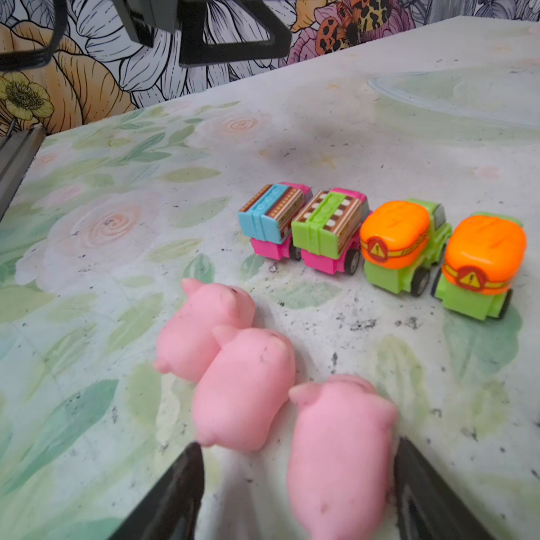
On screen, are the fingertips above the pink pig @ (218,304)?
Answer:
No
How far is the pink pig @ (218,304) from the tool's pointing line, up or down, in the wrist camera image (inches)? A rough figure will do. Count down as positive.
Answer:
-1
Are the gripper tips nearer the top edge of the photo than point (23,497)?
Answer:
Yes
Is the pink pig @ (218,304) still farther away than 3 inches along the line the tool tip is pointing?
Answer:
No
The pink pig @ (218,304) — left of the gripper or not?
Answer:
Yes
